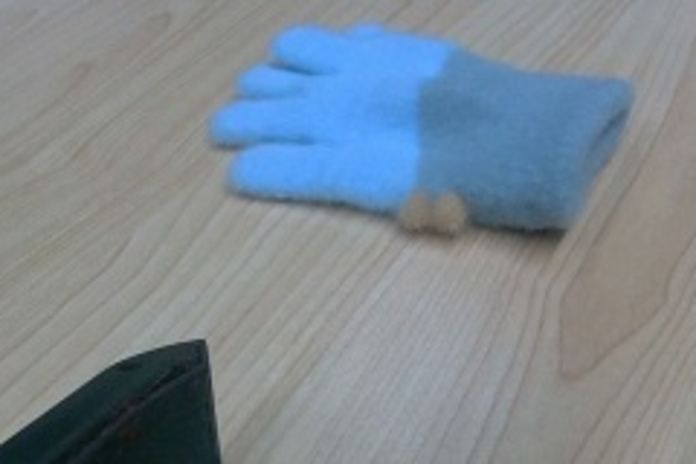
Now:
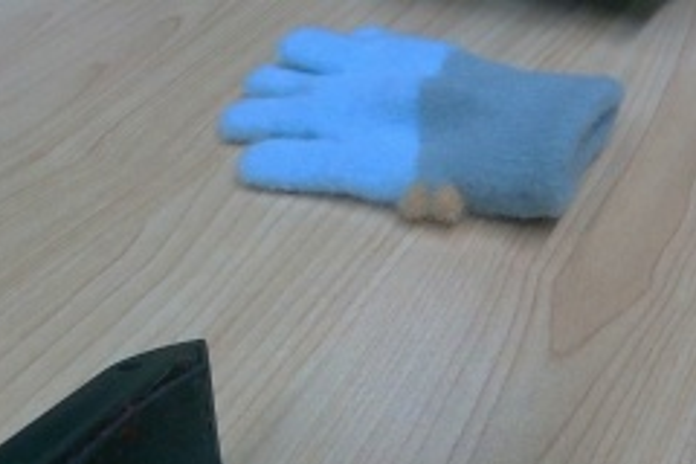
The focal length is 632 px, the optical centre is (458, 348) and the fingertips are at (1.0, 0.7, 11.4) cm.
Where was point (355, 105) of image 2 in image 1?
[352, 108]
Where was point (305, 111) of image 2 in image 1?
[300, 115]
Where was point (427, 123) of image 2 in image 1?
[428, 127]
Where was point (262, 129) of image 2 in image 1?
[255, 133]
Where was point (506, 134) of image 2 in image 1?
[511, 140]
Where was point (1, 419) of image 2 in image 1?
out of view
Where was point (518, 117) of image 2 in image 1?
[523, 121]
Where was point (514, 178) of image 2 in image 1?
[520, 187]
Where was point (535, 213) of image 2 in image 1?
[541, 224]
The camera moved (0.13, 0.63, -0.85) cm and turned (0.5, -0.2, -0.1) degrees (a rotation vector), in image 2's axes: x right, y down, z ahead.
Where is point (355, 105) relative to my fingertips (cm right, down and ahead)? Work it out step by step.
Same point in image 1: (352, 108)
Lens distortion: small
Without the rotation = (352, 108) rotated by (-0.5, 0.2, 0.1) degrees = (355, 114)
Disparity in y = 114 − 105 = 9 px, too small to triangulate
Depth ≈ 20.0 cm
Right of the camera = (x − centre x) × depth ÷ focal length = (355 − 458) × 20.0 ÷ 632 = -3.3 cm
Down from the camera = (y − centre y) × depth ÷ focal length = (105 − 348) × 20.0 ÷ 632 = -7.7 cm
Offset = (right, down, depth) − fingertips = (-3.3, -7.7, 20.0) − (1.0, 0.7, 11.4) = (-4.3, -8.4, 8.6) cm
Between the fingers? no
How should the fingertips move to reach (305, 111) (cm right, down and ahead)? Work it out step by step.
Same point in image 1: (300, 115)
Lens distortion: small
Without the rotation = (300, 115) rotated by (-0.5, 0.2, 0.1) degrees = (303, 121)
Disparity in y = 121 − 111 = 10 px
Pixels from centre = 121 − 348 = -227 px
Depth = (focal length × move down − pixels from centre × move ahead) ÷ disparity = (632 × 0.63 − (-227) × (-0.85)) ÷ 10 = (398.16 − 192.95) ÷ 10 = 205.21 ÷ 10 = 20.5 cm
Right of the camera = (x − centre x) × depth ÷ focal length = (305 − 458) × 20.5 ÷ 632 = -5.0 cm
Down from the camera = (y − centre y) × depth ÷ focal length = (111 − 348) × 20.5 ÷ 632 = -7.7 cm
Offset = (right, down, depth) − fingertips = (-5.0, -7.7, 20.5) − (1.0, 0.7, 11.4) = (-6.0, -8.4, 9.1) cm
Between the fingers? no
